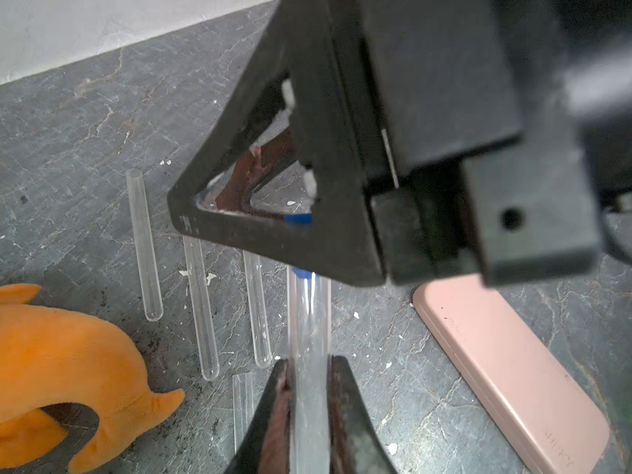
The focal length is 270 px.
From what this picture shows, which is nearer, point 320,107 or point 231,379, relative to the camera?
point 320,107

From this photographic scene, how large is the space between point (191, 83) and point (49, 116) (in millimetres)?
166

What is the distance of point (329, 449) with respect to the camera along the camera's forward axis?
0.268 feet

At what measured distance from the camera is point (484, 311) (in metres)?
0.246

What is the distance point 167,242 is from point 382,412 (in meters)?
0.243

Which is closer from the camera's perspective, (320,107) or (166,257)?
(320,107)

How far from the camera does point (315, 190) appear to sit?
0.066m

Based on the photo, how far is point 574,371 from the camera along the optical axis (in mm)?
265

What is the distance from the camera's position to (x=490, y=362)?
0.750 feet

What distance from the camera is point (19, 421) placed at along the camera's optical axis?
0.561 ft

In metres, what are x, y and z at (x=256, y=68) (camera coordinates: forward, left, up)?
(0.070, 0.016, 0.043)

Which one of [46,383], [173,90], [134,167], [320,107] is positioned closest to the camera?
[320,107]

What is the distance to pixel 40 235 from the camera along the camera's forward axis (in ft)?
0.804

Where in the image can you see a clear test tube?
(308, 320)

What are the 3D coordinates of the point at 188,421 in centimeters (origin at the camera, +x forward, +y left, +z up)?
(20.6, 9.8, -13.2)

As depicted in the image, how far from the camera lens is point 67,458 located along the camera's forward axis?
18.8cm

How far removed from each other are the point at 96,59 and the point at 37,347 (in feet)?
1.211

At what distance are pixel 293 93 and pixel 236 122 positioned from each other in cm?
2.4
